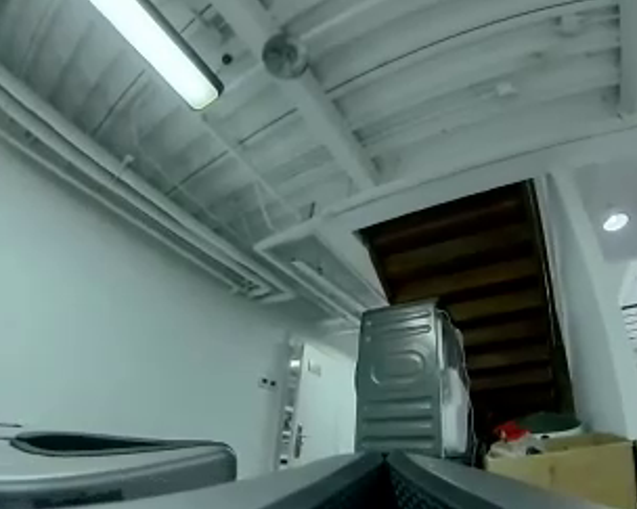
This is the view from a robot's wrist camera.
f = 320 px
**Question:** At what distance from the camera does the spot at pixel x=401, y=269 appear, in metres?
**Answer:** approx. 2.372 metres

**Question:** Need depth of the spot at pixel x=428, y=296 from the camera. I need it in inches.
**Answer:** approx. 92.2 inches

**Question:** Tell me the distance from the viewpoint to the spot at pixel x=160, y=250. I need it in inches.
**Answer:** approx. 101.0 inches

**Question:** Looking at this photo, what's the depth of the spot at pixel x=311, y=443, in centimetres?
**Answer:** approx. 291.5 centimetres

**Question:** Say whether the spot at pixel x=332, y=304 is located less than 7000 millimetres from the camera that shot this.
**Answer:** yes

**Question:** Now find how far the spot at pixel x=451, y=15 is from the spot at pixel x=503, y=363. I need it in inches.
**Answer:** approx. 101.1 inches

